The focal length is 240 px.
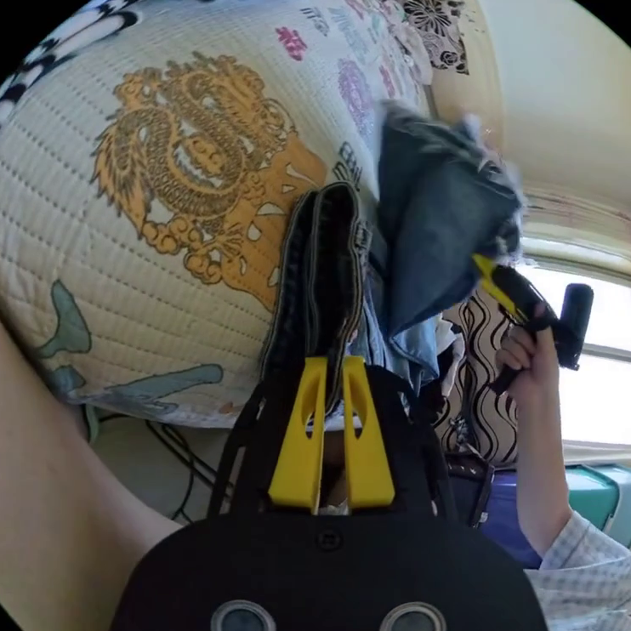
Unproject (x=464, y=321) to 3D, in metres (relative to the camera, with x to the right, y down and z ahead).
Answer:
(0.813, 0.008, 1.153)

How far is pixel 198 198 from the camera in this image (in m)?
0.113

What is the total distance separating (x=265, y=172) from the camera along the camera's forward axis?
0.509ft

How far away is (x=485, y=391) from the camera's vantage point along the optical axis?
0.957 meters

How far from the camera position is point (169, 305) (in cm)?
11.0

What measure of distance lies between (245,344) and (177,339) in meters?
0.047

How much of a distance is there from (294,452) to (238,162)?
16.2 cm

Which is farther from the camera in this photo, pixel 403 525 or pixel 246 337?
pixel 246 337

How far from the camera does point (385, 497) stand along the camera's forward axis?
0.170ft

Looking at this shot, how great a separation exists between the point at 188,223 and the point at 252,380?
114 mm

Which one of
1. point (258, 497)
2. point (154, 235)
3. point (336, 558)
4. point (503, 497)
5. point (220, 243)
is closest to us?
point (336, 558)

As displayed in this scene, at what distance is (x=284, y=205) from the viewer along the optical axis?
0.174 metres

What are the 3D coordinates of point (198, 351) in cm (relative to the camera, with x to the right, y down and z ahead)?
(-6.9, 1.9, 13.1)

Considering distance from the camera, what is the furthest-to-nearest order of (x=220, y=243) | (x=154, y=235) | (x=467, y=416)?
(x=467, y=416) > (x=220, y=243) > (x=154, y=235)

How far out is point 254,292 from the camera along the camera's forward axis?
15.2 centimetres

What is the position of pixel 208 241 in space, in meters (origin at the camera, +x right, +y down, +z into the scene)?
(-0.058, -0.041, 0.122)

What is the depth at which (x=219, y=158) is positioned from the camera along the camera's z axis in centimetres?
12.1

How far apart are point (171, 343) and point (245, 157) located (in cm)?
12.4

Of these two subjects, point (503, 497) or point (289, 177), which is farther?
point (503, 497)

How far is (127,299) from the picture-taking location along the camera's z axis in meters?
0.091

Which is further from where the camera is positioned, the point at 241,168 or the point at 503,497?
the point at 503,497

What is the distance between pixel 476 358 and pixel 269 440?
1.303m

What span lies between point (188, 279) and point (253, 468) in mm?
96
